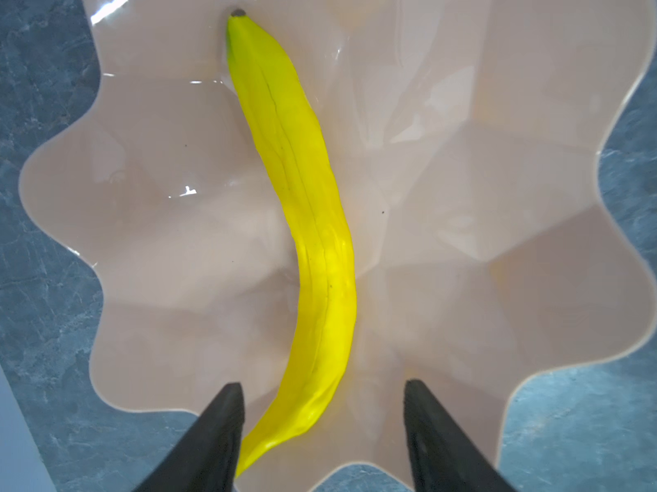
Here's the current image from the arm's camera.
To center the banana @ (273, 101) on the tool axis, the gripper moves 17 millimeters left and 85 millimeters up.
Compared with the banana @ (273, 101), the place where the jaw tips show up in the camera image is lower.
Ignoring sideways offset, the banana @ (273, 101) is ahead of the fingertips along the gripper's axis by 72 millimeters.
